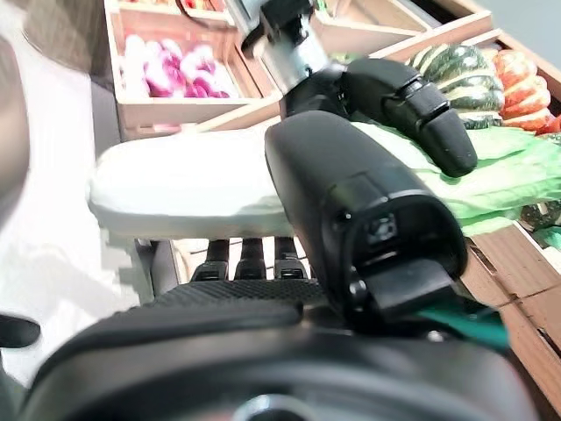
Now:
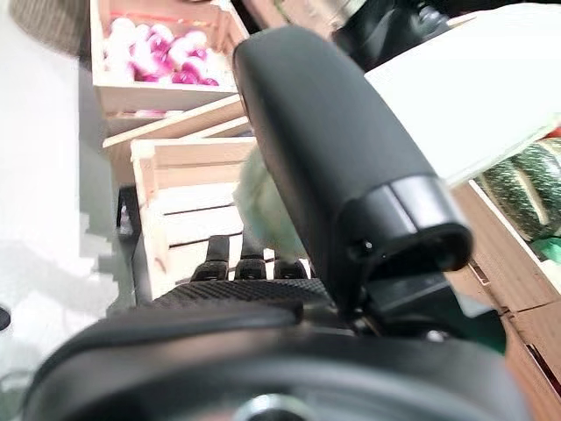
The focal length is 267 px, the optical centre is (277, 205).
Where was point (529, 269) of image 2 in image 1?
[533, 257]
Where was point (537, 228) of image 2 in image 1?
[538, 218]
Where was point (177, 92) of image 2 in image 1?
[192, 106]
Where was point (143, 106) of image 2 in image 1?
[160, 121]
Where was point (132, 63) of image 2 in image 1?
[148, 79]
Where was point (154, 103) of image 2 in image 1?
[171, 118]
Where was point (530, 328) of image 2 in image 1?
[538, 312]
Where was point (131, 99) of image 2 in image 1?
[149, 115]
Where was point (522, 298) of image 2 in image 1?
[528, 284]
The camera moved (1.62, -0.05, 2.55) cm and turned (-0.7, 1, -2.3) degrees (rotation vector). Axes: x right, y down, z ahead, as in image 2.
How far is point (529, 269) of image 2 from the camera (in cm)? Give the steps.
In image 1: (533, 257)
Lens distortion: small
With the camera's turn undone = (533, 257) rotated by (0.7, -1, 2.3) degrees = (521, 263)
Parallax in x = 521 - 529 = -8 px, too small to triangulate
Estimated depth ≈ 25.0 cm
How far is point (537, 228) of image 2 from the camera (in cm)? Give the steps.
In image 1: (538, 218)
Lens distortion: small
With the camera's turn undone = (538, 218) rotated by (0.7, -1, 2.3) degrees = (528, 225)
Parallax in x = 528 - 537 = -9 px, too small to triangulate
Estimated depth ≈ 26.6 cm
